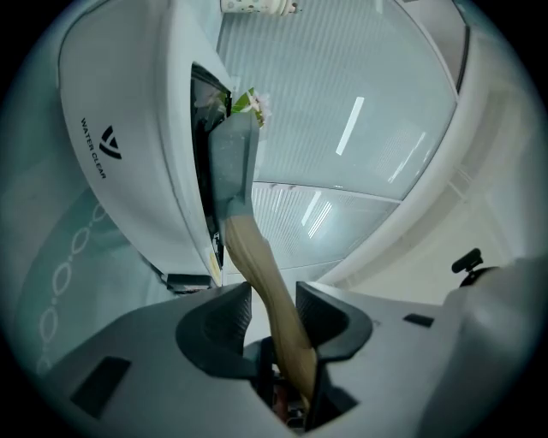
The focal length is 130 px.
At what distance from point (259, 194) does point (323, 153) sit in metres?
0.364

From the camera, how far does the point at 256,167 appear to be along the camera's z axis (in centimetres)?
52.7

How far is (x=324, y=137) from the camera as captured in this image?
1.575 feet

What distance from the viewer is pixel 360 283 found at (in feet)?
8.066

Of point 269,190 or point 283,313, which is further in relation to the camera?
point 269,190

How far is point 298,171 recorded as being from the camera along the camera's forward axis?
0.585 meters

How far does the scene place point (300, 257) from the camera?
4.358ft

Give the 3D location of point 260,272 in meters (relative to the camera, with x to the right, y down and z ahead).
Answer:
(-0.010, 0.042, 0.098)

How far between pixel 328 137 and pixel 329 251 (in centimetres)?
122.2

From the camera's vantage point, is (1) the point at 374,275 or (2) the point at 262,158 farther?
(1) the point at 374,275

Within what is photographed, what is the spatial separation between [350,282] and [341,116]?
3.467 meters

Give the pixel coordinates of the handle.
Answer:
(256, 266)

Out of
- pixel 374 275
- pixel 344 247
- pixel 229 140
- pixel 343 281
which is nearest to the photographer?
pixel 229 140

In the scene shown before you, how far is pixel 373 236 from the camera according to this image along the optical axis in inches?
54.15

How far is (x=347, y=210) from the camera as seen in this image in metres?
0.900

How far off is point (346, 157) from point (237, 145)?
26.39 inches

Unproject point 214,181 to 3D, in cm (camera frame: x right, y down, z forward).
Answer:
(-5.1, -3.2, 10.2)

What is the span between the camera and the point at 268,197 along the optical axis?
0.660 metres
